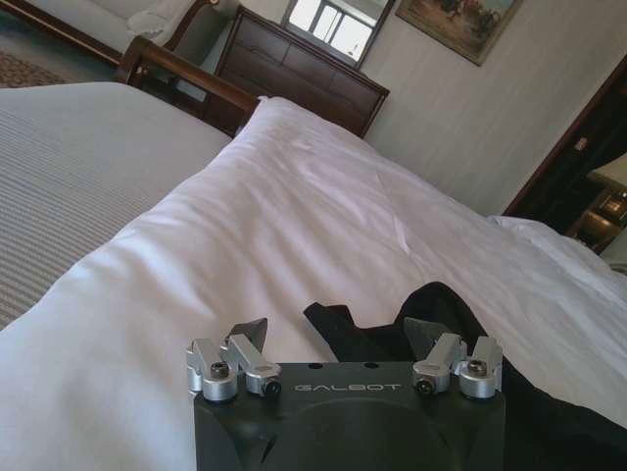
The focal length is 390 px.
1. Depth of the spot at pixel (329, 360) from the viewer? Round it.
Roughly 0.3 m.
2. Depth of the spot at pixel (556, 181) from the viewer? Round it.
Roughly 3.3 m.
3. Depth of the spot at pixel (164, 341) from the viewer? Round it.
Roughly 0.2 m.
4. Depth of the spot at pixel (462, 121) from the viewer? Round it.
Roughly 3.3 m.
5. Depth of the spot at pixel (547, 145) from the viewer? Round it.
Roughly 3.3 m.
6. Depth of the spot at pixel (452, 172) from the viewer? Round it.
Roughly 3.4 m.
